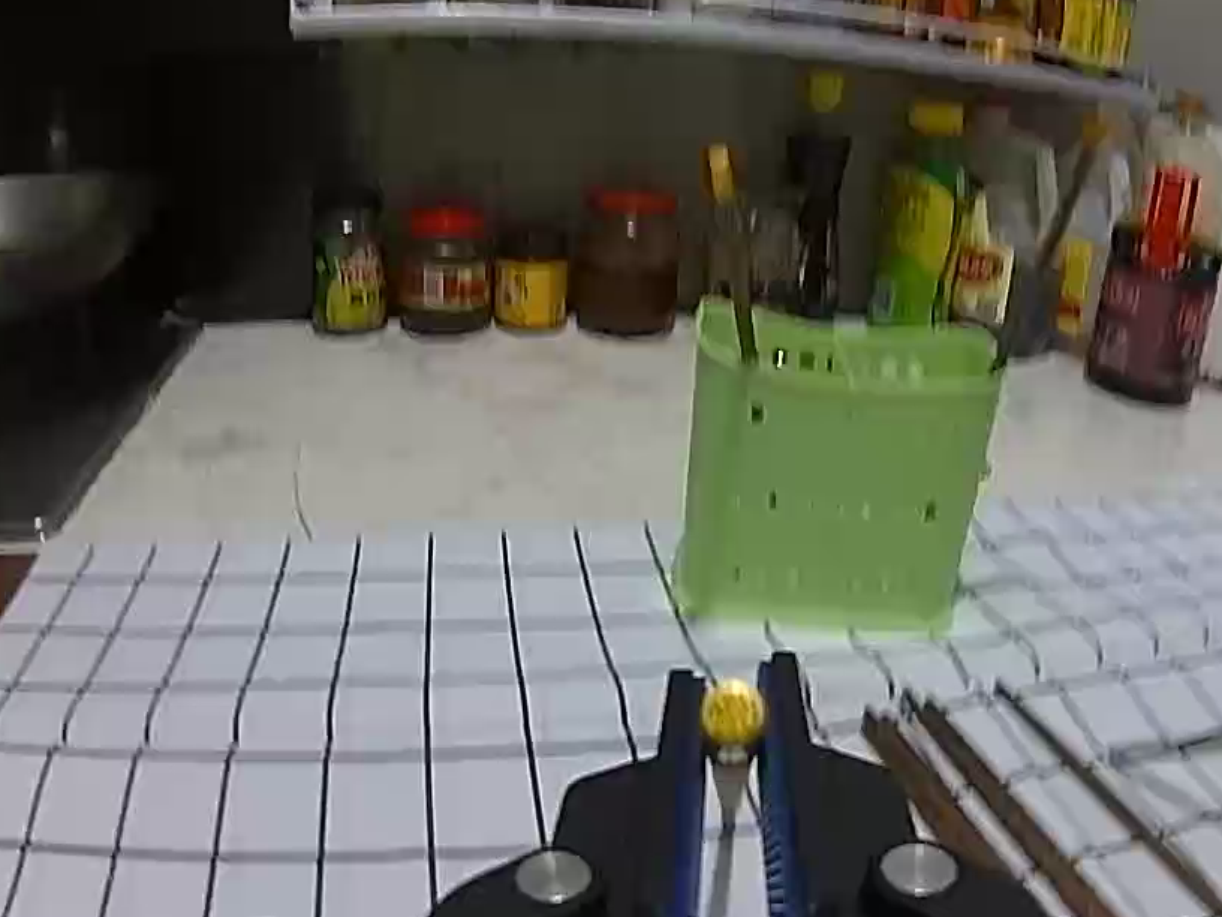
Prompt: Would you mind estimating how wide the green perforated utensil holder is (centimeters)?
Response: 13.3 cm.

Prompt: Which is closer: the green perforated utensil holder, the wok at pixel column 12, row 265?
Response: The green perforated utensil holder.

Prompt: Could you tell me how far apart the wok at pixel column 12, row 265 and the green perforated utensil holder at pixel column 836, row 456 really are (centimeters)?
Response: 55.6 cm.

